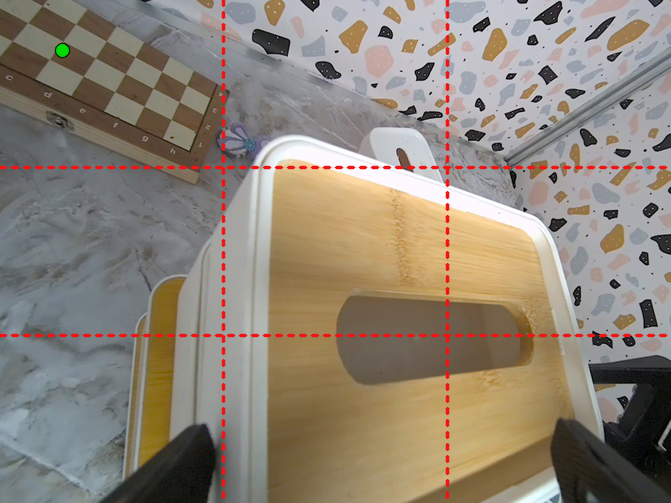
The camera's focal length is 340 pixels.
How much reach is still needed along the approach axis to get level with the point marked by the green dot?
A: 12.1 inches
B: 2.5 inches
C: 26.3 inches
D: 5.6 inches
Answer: A
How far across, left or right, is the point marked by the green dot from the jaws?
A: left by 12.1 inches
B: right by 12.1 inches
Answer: A
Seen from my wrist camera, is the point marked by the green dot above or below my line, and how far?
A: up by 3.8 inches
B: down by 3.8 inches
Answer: A
